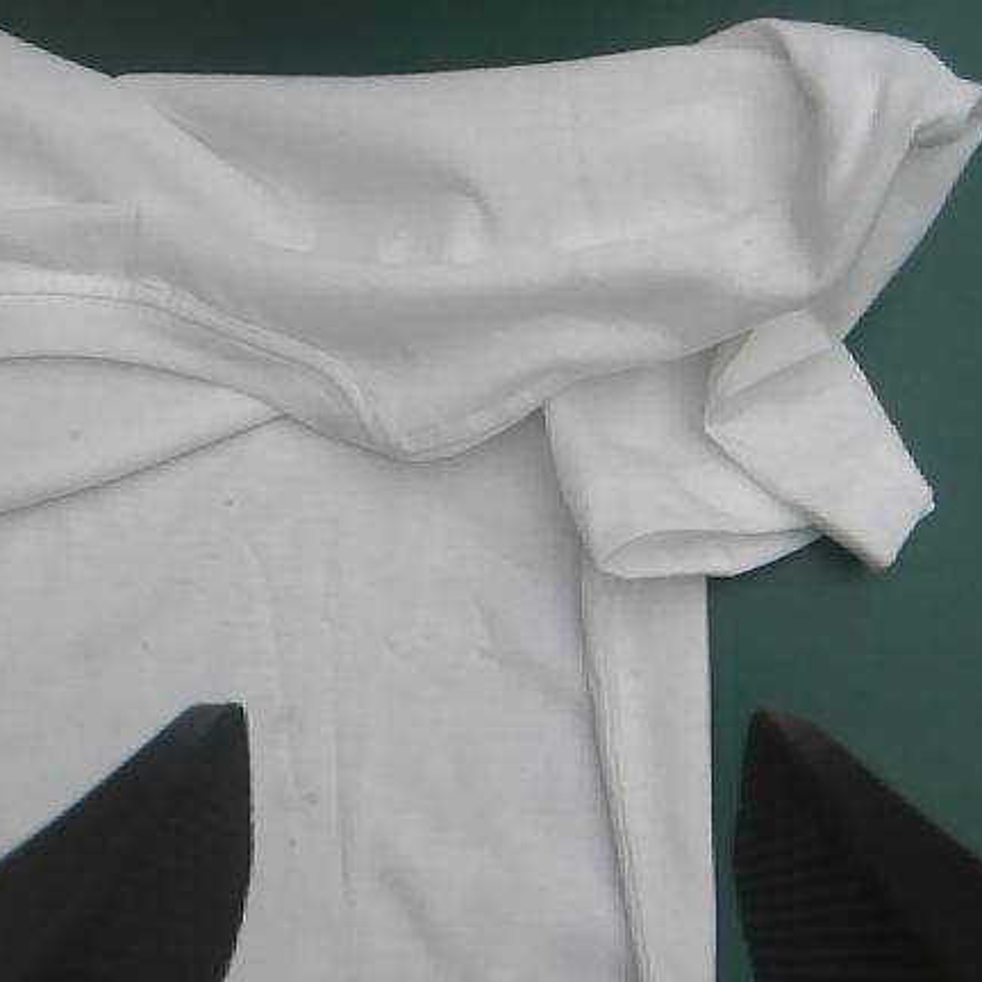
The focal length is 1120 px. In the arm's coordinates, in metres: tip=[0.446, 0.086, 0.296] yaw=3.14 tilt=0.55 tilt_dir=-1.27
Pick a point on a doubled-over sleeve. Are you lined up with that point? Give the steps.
Doubled-over sleeve: at (758, 455)
Going straight down, the gripper lands at: (610, 719)
Error right in the image: about 0.043 m
Error up in the image: about 0.075 m
Image right, in the arm's axes = (cos(yaw), sin(yaw)) = (cos(3.14), sin(3.14)) = (-1.000, 0.002)
Image up, in the arm's axes = (-sin(yaw), cos(yaw)) = (-0.002, -1.000)
Move = error right * image right + error up * image up = 0.043 * (-1.000, 0.002) + 0.075 * (-0.002, -1.000) = (-0.043, -0.075) m
Goal = tip + move = (0.446, 0.086) + (-0.043, -0.075) = (0.403, 0.011) m
Length of the move = sqrt((-0.043)^2 + (-0.075)^2) = 0.086 m
Lined up (within 0.02 m)? 0.086 >= 0.02, so no
